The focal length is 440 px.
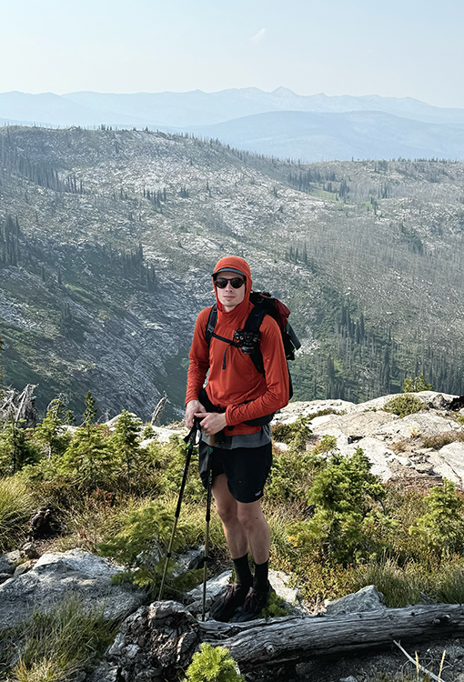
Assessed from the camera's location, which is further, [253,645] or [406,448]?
[406,448]

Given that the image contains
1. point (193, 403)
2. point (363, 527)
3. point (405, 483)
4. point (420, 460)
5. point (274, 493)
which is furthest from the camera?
point (420, 460)

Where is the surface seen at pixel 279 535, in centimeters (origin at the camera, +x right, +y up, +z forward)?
(63, -256, 579)

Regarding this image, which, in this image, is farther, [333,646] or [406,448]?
[406,448]

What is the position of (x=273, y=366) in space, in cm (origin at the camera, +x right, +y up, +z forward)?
(33, -21, 354)

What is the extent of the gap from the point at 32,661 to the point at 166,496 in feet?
12.4

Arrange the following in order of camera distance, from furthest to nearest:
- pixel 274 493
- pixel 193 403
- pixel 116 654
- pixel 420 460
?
pixel 420 460
pixel 274 493
pixel 193 403
pixel 116 654

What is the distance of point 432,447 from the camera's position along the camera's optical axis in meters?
13.0

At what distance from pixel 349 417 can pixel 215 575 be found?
1585 cm

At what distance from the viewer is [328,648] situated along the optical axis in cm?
346

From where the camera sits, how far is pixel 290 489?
304 inches

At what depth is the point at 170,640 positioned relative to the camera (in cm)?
318

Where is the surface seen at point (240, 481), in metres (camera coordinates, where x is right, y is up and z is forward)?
(0.07, -1.18, 3.69)

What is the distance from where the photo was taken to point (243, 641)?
3.32m

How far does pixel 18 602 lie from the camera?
4.09 metres

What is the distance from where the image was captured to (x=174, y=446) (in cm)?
1084

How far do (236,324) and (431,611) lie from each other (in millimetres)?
2922

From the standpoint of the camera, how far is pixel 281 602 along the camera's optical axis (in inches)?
159

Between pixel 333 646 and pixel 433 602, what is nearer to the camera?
pixel 333 646

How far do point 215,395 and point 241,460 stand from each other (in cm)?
61

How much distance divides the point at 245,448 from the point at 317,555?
8.41ft

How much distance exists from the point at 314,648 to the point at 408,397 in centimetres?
2042

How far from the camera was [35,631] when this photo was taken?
3.55 m
